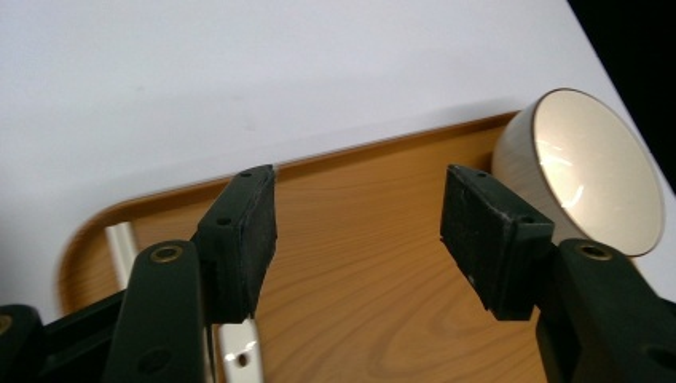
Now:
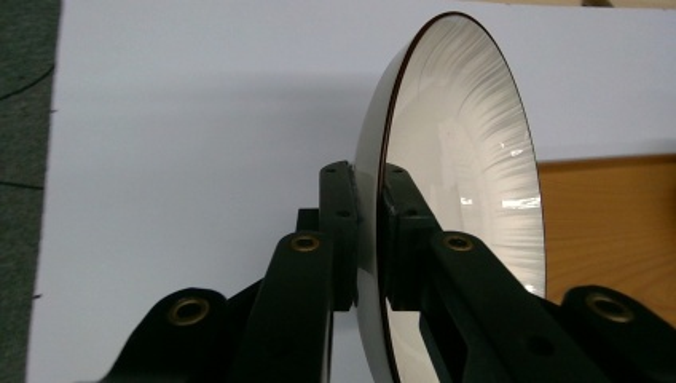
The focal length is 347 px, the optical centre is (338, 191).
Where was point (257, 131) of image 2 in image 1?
out of view
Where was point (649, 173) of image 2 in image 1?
[434, 153]
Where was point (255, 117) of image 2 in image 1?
out of view
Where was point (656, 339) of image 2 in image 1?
on the gripper
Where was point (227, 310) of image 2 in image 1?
on the gripper
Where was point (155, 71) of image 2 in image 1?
out of view
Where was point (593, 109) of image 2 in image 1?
[353, 79]
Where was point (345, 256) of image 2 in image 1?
on the gripper
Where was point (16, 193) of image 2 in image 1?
out of view
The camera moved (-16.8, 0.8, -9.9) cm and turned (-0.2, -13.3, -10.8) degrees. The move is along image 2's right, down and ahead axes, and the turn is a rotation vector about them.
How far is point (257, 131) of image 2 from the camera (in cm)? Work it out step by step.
Match in image 1: out of view, so can't triangulate
Depth by eye ≈ 26.1 cm
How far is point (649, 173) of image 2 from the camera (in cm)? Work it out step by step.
Match in image 1: (434, 153)
Lens distortion: small
Corrected for the turn = (434, 153) rotated by (0.2, 13.3, 10.8) degrees = (534, 177)
Parallax in x = 534 - 649 = -115 px
Pixels from centre = 534 - 338 = 196 px
Depth = (focal length × move right - pixels from centre × move ahead) / parallax = (347 × (-16.8) - 196 × (-9.9)) / (-115) = (-5829.6 - (-1940.4)) / (-115) = -3889.2 / (-115) = 33.8 cm
